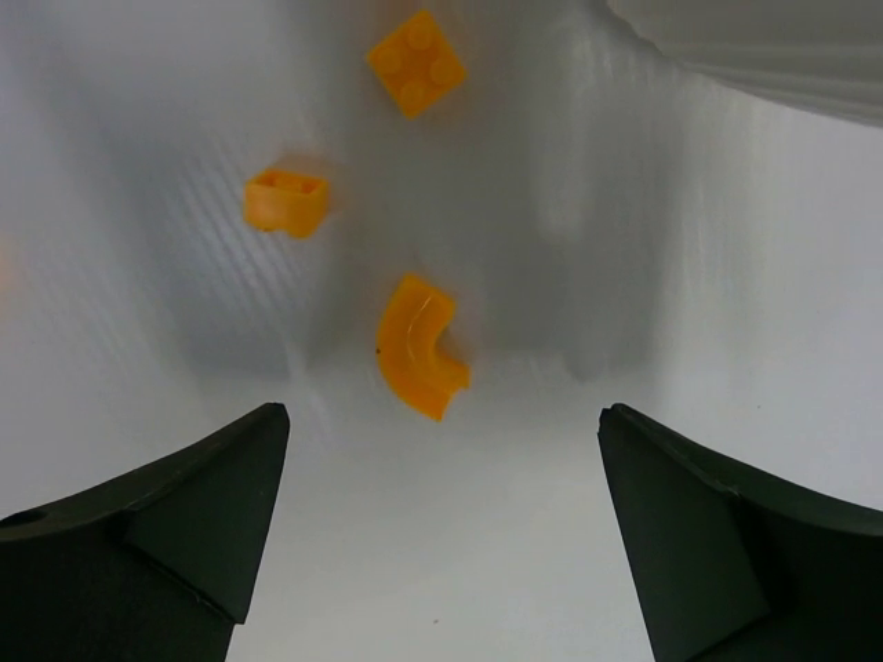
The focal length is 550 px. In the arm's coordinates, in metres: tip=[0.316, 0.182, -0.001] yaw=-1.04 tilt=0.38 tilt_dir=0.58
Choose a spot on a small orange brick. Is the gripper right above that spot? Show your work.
Small orange brick: pixel (415, 62)
Going straight down, the gripper lands at: (442, 394)
Error right in the picture: about -0.006 m
Error up in the picture: about 0.087 m
Picture right, in the arm's axes = (cos(yaw), sin(yaw)) = (cos(-1.04), sin(-1.04)) = (0.506, -0.862)
Picture up, in the arm's axes = (-sin(yaw), cos(yaw)) = (0.862, 0.506)
Move = error right * picture right + error up * picture up = -0.006 * (0.506, -0.862) + 0.087 * (0.862, 0.506) = (0.072, 0.049) m
Target = tip + move = (0.316, 0.182) + (0.072, 0.049) = (0.388, 0.231) m
Length of the move = sqrt(0.072^2 + 0.049^2) = 0.087 m
Lined up (within 0.02 m)? 0.087 >= 0.02, so no
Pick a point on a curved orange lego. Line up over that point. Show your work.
Curved orange lego: pixel (421, 373)
Going straight down, the gripper lands at: (442, 394)
Error right in the picture: about -0.006 m
Error up in the picture: about 0.007 m
Picture right, in the arm's axes = (cos(yaw), sin(yaw)) = (cos(-1.04), sin(-1.04)) = (0.506, -0.862)
Picture up, in the arm's axes = (-sin(yaw), cos(yaw)) = (0.862, 0.506)
Move = error right * picture right + error up * picture up = -0.006 * (0.506, -0.862) + 0.007 * (0.862, 0.506) = (0.003, 0.009) m
Target = tip + move = (0.316, 0.182) + (0.003, 0.009) = (0.319, 0.191) m
Length of the move = sqrt(0.003^2 + 0.009^2) = 0.009 m
Already lined up (within 0.02 m)? 0.009 < 0.02, so yes
